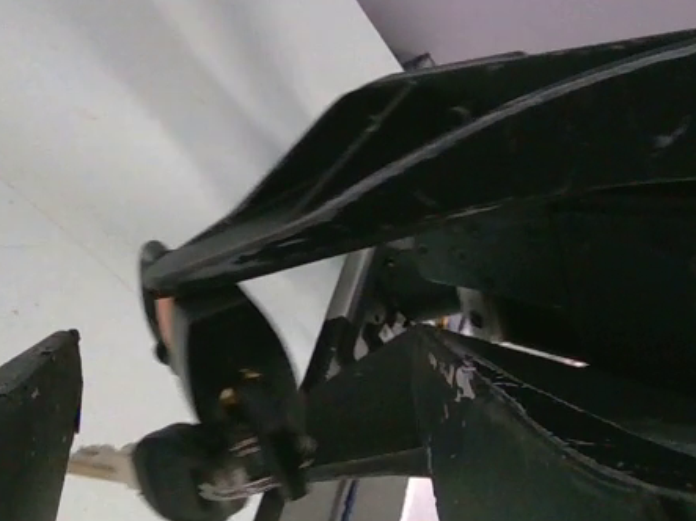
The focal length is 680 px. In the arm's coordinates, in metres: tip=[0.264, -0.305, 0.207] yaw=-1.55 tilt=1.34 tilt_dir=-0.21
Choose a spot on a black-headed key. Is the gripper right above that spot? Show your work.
Black-headed key: at (192, 473)
Going straight down, the gripper lands at: (244, 343)
Offset right in the image ≈ -0.008 m
Offset up in the image ≈ -0.028 m
Image right, in the arm's axes = (cos(yaw), sin(yaw)) = (cos(-1.55), sin(-1.55)) = (0.021, -1.000)
Image up, in the arm's axes = (-sin(yaw), cos(yaw)) = (1.000, 0.021)
Move = offset right · image right + offset up · image up = -0.008 · (0.021, -1.000) + (-0.028) · (1.000, 0.021) = (-0.028, 0.007) m
Goal = tip + move = (0.264, -0.305) + (-0.028, 0.007) = (0.236, -0.298) m
Distance to move = √((-0.028)² + 0.007²) = 0.029 m
Lined up (within 0.02 m)? 0.029 ≥ 0.02, so no
